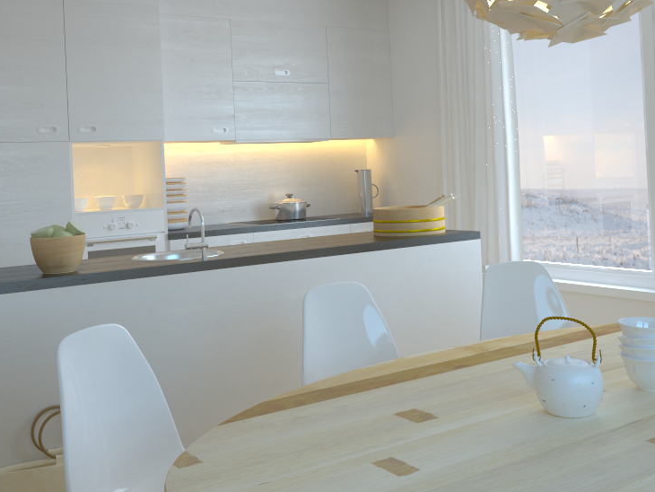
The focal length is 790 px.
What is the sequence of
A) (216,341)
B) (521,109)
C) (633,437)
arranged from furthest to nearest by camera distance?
(521,109), (216,341), (633,437)

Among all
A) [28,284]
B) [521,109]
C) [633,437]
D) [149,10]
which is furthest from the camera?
[521,109]

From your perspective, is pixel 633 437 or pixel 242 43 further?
pixel 242 43

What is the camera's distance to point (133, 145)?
216 inches

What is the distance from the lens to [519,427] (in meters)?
1.72

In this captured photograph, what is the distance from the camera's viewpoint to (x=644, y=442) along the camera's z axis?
1598mm

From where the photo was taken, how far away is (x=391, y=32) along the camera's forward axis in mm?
6171

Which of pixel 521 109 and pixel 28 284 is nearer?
pixel 28 284

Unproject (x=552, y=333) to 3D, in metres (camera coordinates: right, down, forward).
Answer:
(0.73, 0.28, 2.63)

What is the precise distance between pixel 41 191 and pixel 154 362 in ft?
6.32

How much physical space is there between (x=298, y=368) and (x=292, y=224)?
215 cm

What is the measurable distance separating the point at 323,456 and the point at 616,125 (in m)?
3.66

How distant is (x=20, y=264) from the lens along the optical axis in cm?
460

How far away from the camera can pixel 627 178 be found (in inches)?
182

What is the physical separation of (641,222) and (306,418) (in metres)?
3.34

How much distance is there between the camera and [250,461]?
5.27ft

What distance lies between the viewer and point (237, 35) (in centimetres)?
548

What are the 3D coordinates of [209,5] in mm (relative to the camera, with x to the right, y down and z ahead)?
(-816, -1654, 5355)

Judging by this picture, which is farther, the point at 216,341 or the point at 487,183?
the point at 487,183

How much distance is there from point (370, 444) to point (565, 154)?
3737mm

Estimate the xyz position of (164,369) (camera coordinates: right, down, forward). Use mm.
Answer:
(-643, 483, 3206)

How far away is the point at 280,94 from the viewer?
5694 mm

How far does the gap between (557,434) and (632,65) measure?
11.2 ft
